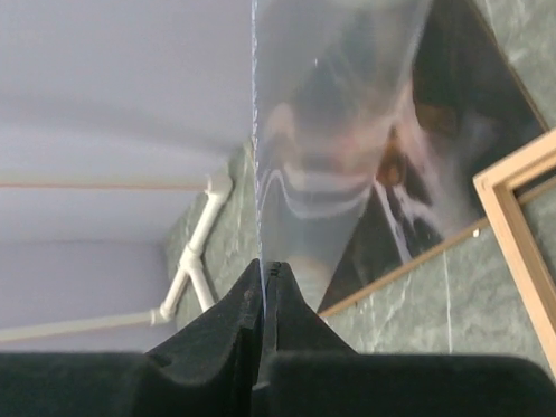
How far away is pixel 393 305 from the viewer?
534 mm

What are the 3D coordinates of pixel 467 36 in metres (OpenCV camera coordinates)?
(0.181, -0.165, 0.459)

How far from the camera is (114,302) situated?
1.05 m

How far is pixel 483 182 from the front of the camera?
420 millimetres

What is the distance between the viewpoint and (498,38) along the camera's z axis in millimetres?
434

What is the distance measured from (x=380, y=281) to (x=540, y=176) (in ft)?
0.69

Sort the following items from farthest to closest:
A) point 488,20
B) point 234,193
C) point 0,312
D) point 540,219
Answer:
point 0,312
point 234,193
point 488,20
point 540,219

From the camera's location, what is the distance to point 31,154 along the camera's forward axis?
0.74m

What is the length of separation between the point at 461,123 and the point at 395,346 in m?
0.25

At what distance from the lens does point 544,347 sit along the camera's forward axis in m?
0.37

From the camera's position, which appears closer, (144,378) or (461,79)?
(144,378)

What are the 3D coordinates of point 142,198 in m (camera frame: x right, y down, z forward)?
(-0.263, -0.019, 0.950)

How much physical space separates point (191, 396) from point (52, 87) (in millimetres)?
668

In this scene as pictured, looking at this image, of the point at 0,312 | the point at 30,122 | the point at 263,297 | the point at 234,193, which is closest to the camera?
the point at 263,297

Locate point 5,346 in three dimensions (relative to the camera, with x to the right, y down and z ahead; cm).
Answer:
(-50.2, 25.3, 89.9)

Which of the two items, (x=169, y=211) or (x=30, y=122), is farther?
(x=169, y=211)

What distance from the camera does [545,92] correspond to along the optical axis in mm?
398

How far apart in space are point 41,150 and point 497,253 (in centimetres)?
65.1

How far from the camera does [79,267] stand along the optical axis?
1.04 metres

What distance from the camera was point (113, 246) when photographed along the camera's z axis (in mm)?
1109

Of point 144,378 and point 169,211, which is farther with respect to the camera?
point 169,211

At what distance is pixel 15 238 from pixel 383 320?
31.01 inches

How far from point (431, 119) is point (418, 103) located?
0.03m
